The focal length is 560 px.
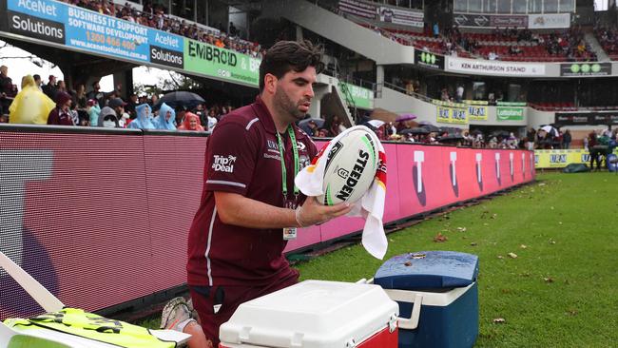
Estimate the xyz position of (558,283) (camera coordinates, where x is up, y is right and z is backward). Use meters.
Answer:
(-1.12, 2.55, -5.69)

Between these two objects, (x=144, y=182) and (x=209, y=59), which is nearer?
(x=144, y=182)

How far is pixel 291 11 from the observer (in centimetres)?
4162

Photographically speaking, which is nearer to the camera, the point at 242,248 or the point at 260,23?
the point at 242,248

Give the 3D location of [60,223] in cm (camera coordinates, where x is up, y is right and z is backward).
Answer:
(-36, -181, -404)

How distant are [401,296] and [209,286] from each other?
1.11 m

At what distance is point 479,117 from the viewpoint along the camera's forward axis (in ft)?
157

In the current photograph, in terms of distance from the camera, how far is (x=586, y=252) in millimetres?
7258

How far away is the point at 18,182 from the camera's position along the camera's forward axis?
3.79 meters

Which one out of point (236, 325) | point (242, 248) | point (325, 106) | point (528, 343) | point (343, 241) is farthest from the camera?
point (325, 106)

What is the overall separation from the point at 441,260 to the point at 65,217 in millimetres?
2700

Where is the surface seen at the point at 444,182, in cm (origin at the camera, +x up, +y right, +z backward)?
(-19, 315, -1291)

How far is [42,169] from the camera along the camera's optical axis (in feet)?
13.1

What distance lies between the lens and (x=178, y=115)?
15.5 meters

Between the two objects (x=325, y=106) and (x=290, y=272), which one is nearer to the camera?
(x=290, y=272)

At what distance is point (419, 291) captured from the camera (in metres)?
3.09

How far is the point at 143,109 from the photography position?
1022cm

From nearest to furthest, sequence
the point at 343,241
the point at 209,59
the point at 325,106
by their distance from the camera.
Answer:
the point at 343,241
the point at 209,59
the point at 325,106

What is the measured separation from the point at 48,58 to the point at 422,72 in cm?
3524

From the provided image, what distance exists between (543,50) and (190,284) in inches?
2323

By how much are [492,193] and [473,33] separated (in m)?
42.8

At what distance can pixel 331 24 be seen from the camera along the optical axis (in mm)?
42406

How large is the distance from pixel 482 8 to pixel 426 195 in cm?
4985
